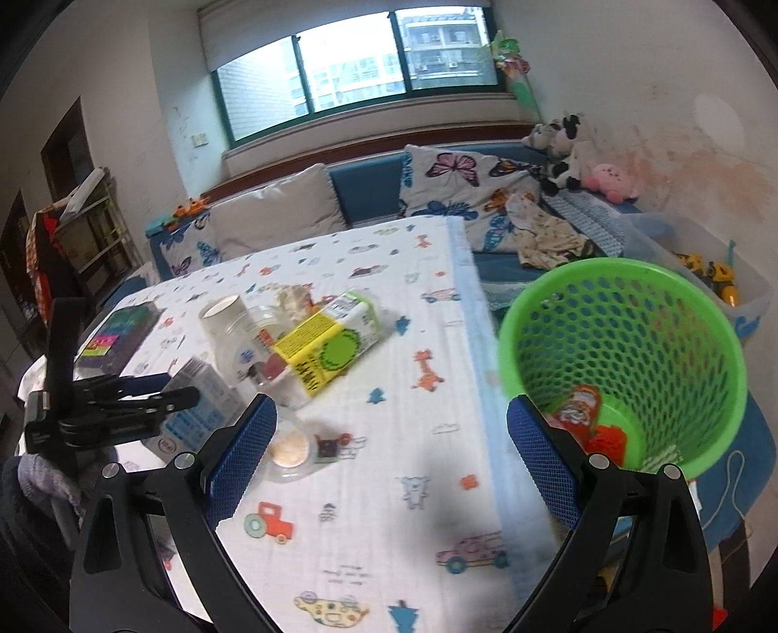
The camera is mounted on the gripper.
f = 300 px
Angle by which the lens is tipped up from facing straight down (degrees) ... 53
